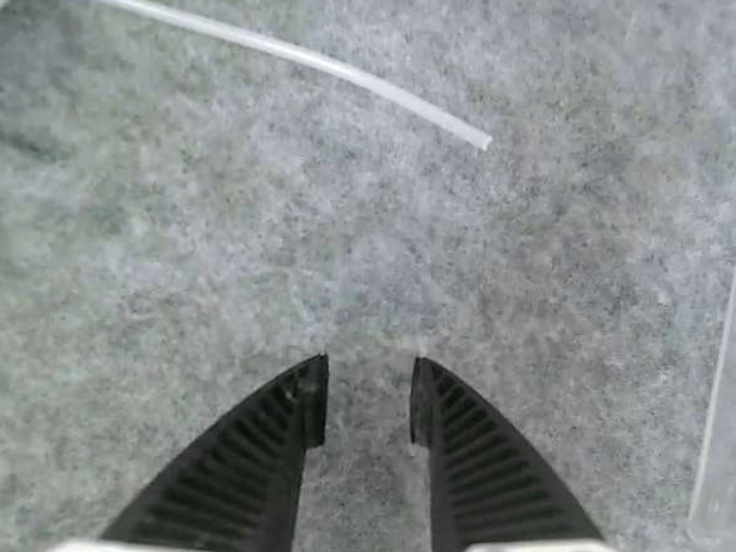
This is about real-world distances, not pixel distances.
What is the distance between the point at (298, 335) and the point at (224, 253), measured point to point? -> As the crow flies, the point at (298, 335) to the point at (224, 253) is 2.6 centimeters.
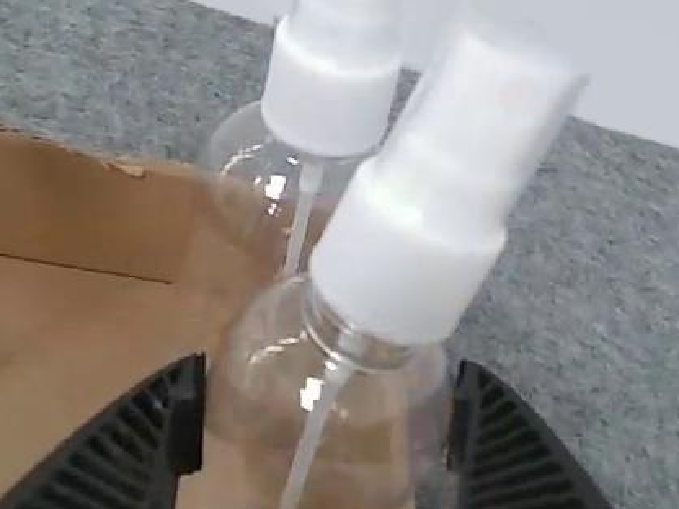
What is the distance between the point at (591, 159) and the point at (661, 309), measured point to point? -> As the crow flies, the point at (591, 159) to the point at (661, 309) is 7.9 centimeters.
